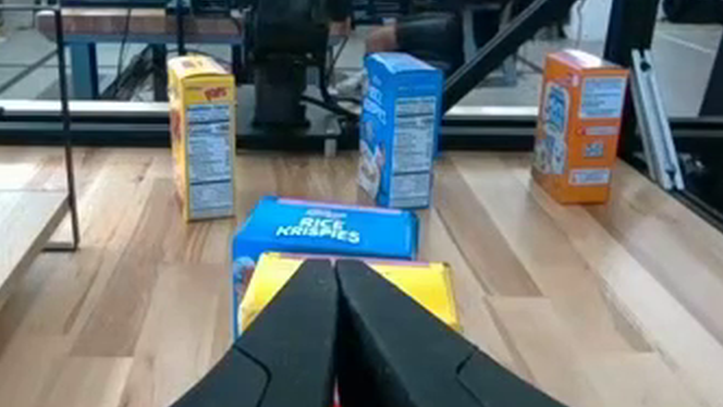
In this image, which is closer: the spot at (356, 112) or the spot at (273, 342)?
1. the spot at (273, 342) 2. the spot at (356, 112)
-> 1
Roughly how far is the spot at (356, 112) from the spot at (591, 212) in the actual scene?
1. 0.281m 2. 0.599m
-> 1
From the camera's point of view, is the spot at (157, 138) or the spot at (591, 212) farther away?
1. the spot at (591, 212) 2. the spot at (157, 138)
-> 2
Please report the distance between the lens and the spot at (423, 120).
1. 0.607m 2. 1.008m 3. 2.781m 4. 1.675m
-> 1
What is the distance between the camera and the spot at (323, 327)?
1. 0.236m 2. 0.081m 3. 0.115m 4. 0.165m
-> 2
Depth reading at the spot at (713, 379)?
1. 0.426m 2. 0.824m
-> 1
